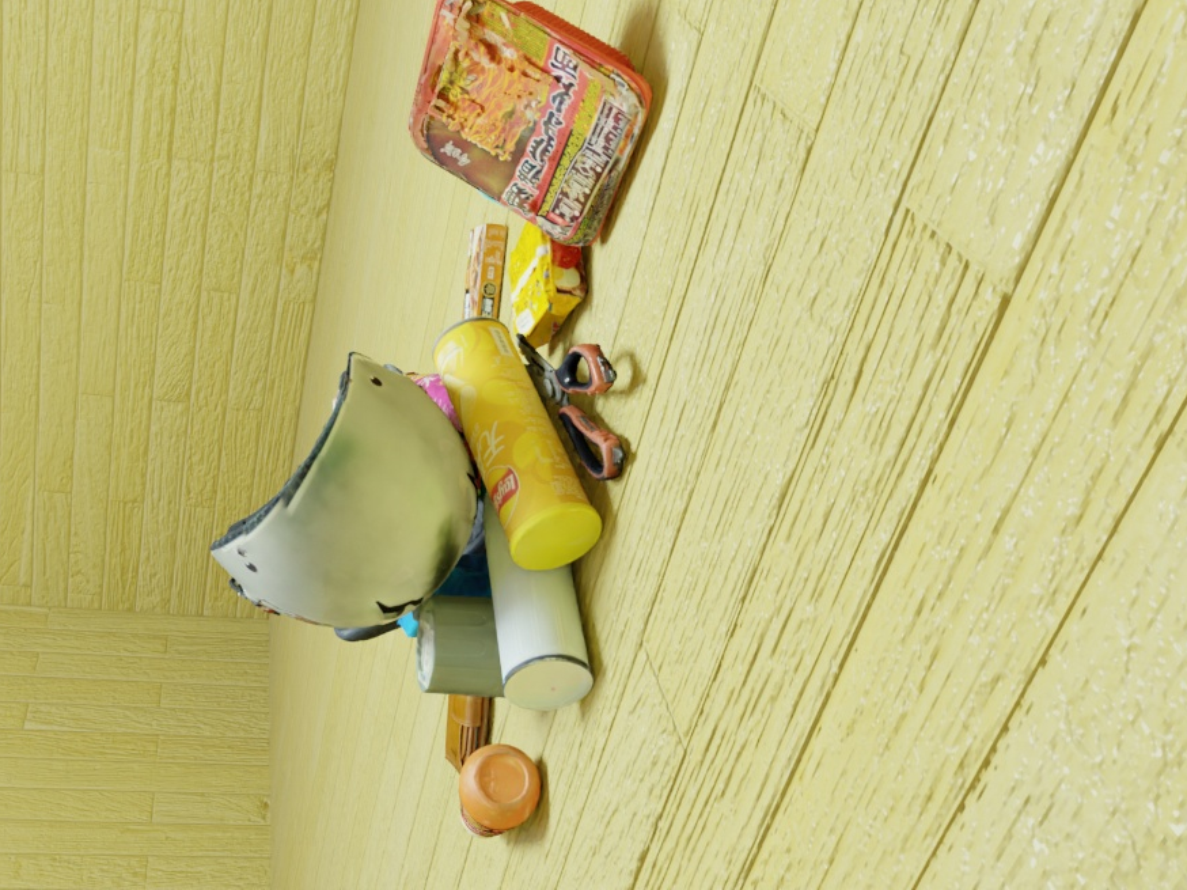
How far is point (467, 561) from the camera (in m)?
1.248
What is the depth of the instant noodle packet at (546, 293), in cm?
106.6
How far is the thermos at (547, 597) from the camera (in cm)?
98.7
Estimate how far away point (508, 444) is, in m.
0.942
